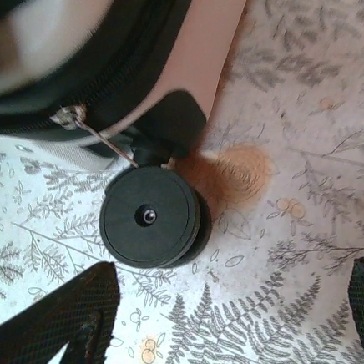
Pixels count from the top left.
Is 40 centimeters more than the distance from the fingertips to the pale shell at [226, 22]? yes
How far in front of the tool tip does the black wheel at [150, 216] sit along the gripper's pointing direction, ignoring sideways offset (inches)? about 2.9 inches
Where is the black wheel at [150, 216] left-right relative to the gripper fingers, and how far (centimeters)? 4.4 centimeters to the left
